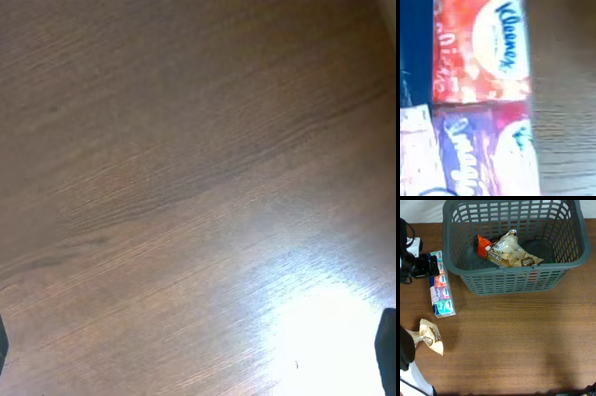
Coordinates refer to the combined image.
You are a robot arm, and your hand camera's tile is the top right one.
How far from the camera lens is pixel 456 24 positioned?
0.592 ft

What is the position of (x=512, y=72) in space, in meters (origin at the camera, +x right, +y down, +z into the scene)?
(0.006, -0.011, 0.193)

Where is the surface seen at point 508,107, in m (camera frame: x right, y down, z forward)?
(0.004, 0.004, 0.197)

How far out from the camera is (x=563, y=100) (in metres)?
0.27

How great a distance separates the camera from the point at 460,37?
0.18 meters

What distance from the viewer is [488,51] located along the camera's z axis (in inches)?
7.36

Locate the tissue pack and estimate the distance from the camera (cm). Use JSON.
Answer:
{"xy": [460, 84], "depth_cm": 18.8}

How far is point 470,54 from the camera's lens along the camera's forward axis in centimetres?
18.5

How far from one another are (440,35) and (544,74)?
9.5 centimetres

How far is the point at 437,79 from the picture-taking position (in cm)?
18.5

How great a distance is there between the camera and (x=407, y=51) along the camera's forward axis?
17.9 centimetres

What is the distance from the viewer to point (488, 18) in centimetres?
18.3

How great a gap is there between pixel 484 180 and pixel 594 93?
10.1 cm
